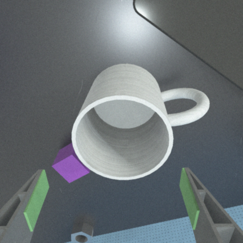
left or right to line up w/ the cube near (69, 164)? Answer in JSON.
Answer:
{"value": "left"}
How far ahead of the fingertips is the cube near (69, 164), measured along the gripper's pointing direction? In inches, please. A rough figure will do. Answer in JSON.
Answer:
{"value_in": 4}
